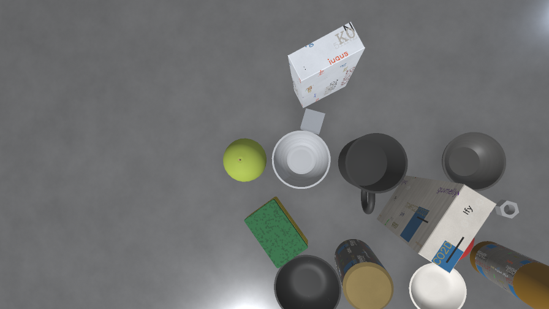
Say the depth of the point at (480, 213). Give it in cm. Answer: 30.2cm.
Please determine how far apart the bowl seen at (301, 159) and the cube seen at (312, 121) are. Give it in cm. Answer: 7.3cm.
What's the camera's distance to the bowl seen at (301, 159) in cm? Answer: 50.6cm.
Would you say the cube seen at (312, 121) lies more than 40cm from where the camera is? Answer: Yes.
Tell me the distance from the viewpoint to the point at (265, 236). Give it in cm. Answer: 47.5cm.
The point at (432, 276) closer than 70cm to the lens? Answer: Yes.
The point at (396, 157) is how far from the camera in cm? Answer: 43.4cm.
